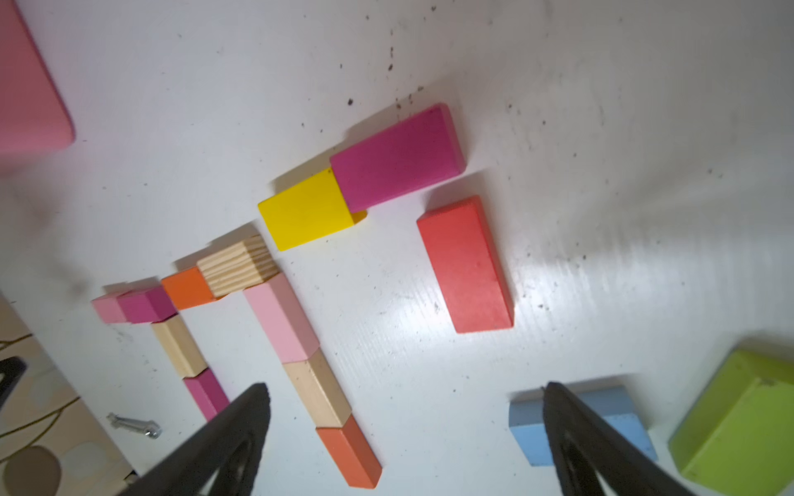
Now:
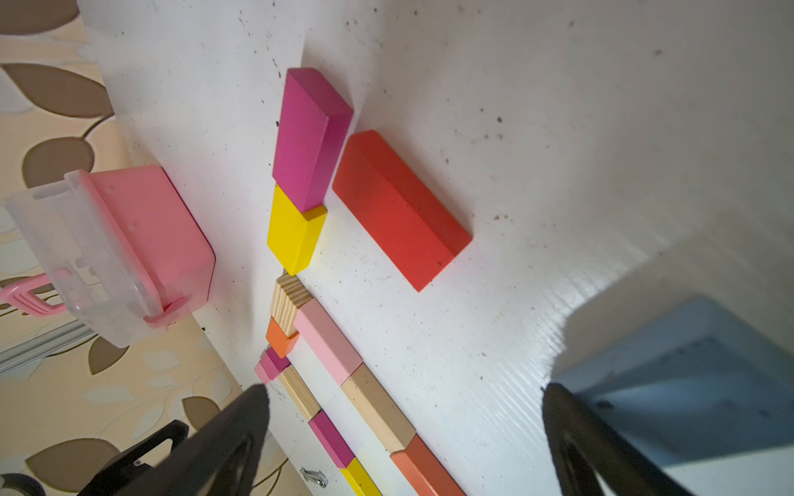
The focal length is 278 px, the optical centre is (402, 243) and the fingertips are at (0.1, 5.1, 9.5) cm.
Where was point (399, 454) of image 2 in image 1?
[333, 430]
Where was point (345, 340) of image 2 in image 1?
[306, 323]
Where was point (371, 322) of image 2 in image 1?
[357, 321]
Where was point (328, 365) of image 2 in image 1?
[276, 342]
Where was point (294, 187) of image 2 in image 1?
[359, 191]
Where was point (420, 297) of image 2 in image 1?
[446, 330]
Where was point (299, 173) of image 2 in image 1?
[380, 187]
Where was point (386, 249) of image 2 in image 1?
[441, 284]
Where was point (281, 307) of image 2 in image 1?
[229, 267]
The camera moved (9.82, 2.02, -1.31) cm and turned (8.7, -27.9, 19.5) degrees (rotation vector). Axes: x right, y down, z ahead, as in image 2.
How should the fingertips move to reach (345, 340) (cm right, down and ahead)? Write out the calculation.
Same point in image 1: (306, 323)
Lens distortion: small
Corrected for the turn = (306, 323) rotated by (-8.7, 27.9, -19.5) degrees = (482, 374)
Parallax in x = 482 − 345 = 137 px
Pixels from centre = 482 − 402 = 80 px
Depth = (focal length × move right − pixels from centre × move ahead) / parallax = (278 × 9.82 − 80 × (-1.31)) / 137 = (2729.96 − (-104.8)) / 137 = 2834.76 / 137 = 20.7 cm
Right of the camera ≈ -4.3 cm
Down from the camera ≈ 6.7 cm
Offset = (right, down, depth) − fingertips = (-4.3, 6.7, 20.7) − (0.1, 5.1, 9.5) = (-4.4, 1.6, 11.2) cm
Between the fingers? no
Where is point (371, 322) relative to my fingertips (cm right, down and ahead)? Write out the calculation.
Same point in image 1: (357, 321)
Lens distortion: small
Corrected for the turn = (357, 321) rotated by (-8.7, 27.9, -19.5) degrees = (537, 363)
Parallax in x = 537 − 371 = 166 px
Pixels from centre = 537 − 402 = 135 px
Depth = (focal length × move right − pixels from centre × move ahead) / parallax = (278 × 9.82 − 135 × (-1.31)) / 166 = (2729.96 − (-176.85)) / 166 = 2906.81 / 166 = 17.5 cm
Right of the camera ≈ -2.0 cm
Down from the camera ≈ 4.6 cm
Offset = (right, down, depth) − fingertips = (-2.0, 4.6, 17.5) − (0.1, 5.1, 9.5) = (-2.1, -0.5, 8.0) cm
Between the fingers? no
